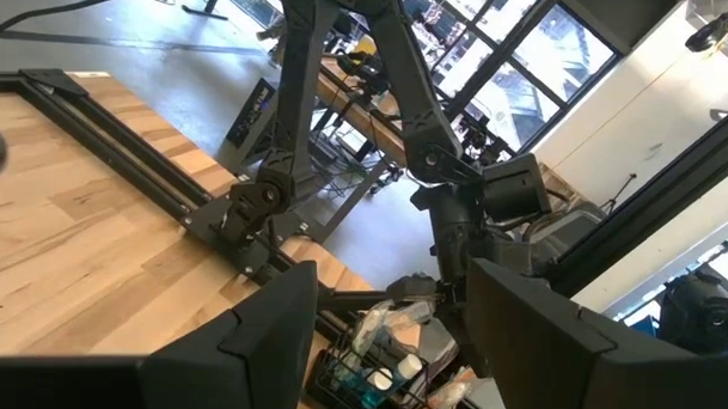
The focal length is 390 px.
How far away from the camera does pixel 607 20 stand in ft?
11.633

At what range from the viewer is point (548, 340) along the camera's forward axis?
69 millimetres

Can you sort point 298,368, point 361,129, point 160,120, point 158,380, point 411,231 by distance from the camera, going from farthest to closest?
point 411,231
point 361,129
point 160,120
point 298,368
point 158,380

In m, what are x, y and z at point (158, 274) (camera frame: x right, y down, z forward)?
(-0.250, 0.085, 0.467)

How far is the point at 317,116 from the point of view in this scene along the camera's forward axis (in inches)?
112.97

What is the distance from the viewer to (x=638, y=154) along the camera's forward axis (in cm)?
365.0

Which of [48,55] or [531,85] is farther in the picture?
[531,85]

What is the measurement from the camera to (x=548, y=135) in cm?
382.8

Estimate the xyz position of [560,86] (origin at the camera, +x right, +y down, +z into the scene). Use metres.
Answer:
(1.883, -1.132, 3.710)

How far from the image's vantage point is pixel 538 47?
3662 millimetres

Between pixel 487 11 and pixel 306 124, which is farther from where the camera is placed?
pixel 487 11

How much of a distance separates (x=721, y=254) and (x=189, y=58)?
16.136ft

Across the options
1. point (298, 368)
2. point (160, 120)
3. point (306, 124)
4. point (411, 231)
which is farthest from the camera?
point (411, 231)

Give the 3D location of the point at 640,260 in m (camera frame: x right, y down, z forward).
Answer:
(2.594, 0.523, 3.613)

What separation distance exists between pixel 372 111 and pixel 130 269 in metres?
1.429

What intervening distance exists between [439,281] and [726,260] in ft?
14.576

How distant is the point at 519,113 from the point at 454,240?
3821mm

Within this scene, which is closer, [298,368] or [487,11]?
[298,368]

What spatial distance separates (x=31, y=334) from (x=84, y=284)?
2.74 inches

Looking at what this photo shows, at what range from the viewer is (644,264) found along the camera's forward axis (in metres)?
3.597

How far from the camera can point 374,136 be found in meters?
1.703

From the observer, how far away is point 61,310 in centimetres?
36.7

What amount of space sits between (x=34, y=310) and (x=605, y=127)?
432.2cm
